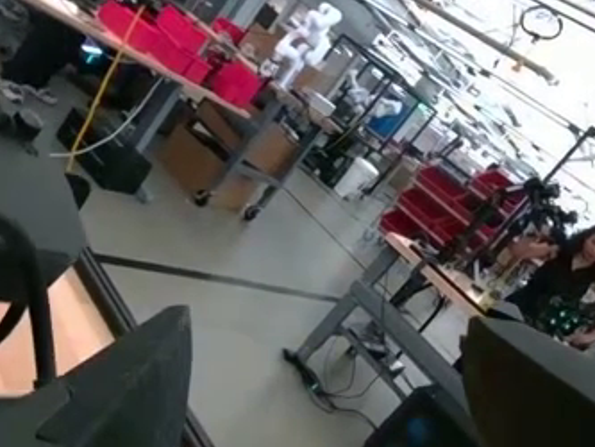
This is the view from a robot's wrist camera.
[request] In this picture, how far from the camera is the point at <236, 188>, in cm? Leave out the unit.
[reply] 401.3
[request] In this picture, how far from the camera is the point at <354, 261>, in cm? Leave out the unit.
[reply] 496.4
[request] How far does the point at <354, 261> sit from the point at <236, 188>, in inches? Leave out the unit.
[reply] 56.3
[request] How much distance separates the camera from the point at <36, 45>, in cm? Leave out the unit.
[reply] 328.4
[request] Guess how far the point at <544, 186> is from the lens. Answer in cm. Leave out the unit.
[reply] 338.6
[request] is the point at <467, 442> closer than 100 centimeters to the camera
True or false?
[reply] False
